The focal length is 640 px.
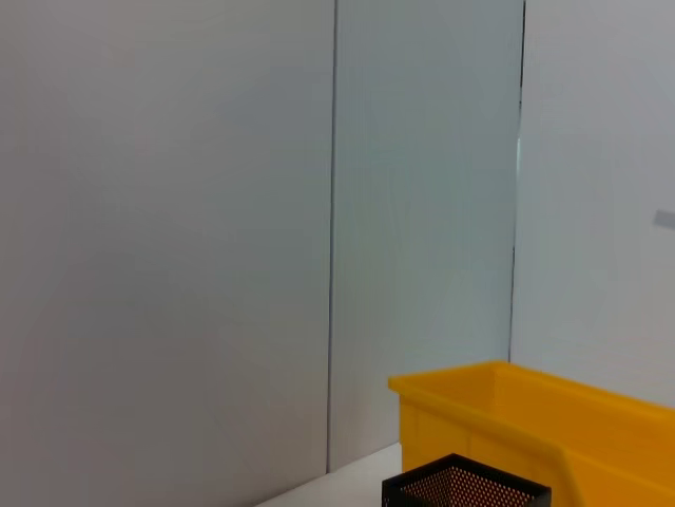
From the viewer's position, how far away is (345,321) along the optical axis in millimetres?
655

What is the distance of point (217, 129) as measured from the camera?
52.4 cm

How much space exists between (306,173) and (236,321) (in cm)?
15.4

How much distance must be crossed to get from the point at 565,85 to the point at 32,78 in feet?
2.279

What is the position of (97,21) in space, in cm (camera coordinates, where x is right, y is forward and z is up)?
(-16.0, 44.6, 16.1)

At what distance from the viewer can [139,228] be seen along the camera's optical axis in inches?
18.91

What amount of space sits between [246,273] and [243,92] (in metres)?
0.153

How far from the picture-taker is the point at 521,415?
60.0cm

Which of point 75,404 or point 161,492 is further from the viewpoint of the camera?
point 161,492

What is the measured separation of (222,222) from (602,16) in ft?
2.005

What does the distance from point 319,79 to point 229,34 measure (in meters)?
0.107

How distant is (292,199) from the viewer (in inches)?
23.23

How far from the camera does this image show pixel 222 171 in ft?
1.740

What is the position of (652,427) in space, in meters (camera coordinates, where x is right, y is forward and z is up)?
(0.247, 0.498, -0.131)

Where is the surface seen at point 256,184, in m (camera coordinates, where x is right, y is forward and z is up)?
(-0.064, 0.558, 0.063)

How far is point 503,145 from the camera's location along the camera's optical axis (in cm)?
87.8

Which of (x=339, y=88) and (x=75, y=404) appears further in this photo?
(x=339, y=88)

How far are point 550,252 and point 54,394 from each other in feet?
2.234

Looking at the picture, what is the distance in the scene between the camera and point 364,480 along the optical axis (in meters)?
0.636

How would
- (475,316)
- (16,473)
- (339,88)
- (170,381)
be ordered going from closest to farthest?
(16,473) → (170,381) → (339,88) → (475,316)

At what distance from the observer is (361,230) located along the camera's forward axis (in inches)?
26.15

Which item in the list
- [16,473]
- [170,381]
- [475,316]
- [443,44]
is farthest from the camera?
[475,316]

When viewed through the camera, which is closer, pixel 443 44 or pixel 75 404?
pixel 75 404
